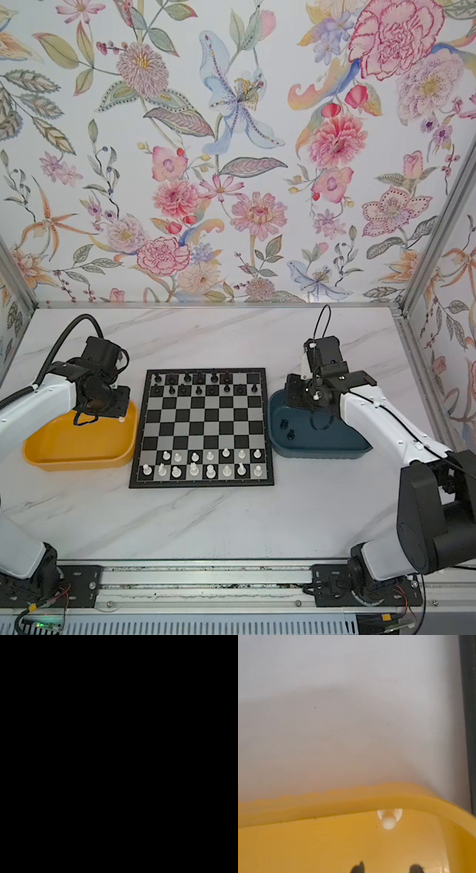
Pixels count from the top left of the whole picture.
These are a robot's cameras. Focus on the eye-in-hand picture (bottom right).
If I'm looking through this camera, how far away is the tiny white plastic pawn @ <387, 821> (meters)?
0.159 metres.

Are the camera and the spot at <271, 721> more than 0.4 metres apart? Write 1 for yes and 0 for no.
0

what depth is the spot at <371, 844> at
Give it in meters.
0.164 metres.

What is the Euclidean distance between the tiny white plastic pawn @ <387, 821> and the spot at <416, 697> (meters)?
0.075 metres.

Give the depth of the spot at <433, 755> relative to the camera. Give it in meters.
0.152 metres.

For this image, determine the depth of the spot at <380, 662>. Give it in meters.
0.151 metres.

